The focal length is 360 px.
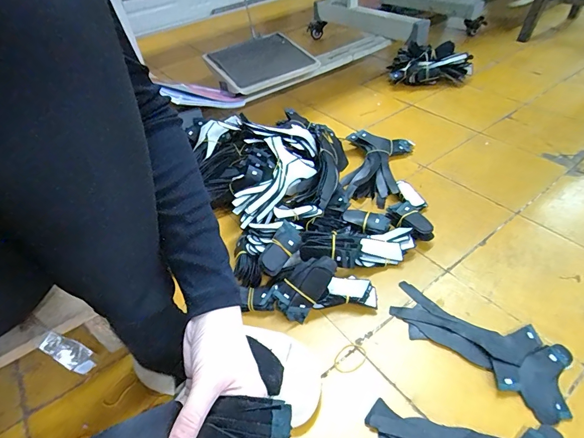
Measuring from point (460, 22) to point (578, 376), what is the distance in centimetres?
105.0

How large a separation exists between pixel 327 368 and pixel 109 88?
0.413 meters

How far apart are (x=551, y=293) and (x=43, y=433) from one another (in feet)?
2.321

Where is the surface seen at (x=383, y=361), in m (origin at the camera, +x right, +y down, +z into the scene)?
(0.121, 0.189, 0.489)

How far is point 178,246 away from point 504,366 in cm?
42.3

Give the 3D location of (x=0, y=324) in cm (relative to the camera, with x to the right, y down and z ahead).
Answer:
(-34.7, 12.5, 43.4)

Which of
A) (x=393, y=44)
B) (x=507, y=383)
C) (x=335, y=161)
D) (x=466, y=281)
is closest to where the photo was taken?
(x=507, y=383)

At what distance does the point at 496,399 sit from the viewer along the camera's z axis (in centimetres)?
44.0

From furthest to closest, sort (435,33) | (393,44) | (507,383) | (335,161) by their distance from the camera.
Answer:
(393,44) → (435,33) → (335,161) → (507,383)

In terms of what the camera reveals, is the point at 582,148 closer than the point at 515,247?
No

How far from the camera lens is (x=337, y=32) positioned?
1233mm

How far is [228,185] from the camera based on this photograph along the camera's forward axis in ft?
2.247

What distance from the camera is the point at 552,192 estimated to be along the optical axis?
2.163ft

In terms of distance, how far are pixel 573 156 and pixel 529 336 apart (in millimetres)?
444

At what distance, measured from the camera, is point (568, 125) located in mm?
771

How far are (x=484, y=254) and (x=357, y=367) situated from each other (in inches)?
11.22

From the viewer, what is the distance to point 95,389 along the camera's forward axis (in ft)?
1.604

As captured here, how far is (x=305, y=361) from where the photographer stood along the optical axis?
480mm

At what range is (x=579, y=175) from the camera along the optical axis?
2.237ft

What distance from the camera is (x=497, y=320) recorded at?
0.504 m

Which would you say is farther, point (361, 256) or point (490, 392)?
point (361, 256)

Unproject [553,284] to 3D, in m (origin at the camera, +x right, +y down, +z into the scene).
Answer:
(0.385, 0.096, 0.541)
